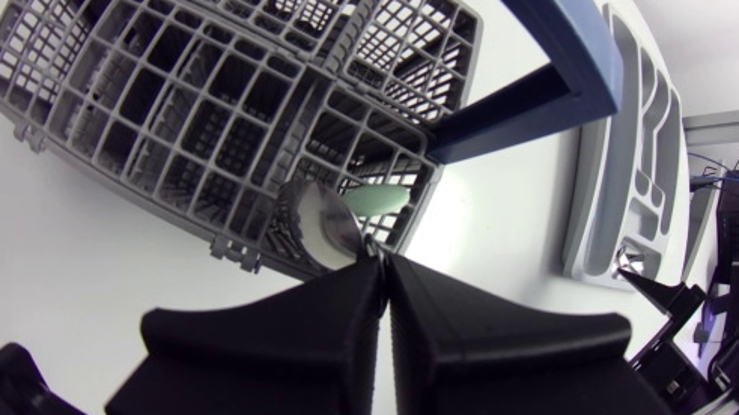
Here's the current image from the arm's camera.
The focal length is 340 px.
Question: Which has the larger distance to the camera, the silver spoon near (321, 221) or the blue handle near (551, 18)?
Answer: The silver spoon.

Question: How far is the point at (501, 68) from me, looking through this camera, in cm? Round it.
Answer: 30cm.

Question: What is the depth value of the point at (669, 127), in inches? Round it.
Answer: 16in.

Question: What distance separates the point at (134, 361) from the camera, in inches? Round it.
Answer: 8in.

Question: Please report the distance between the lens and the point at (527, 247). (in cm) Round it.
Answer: 32cm.

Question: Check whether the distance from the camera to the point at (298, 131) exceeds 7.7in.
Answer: Nope.

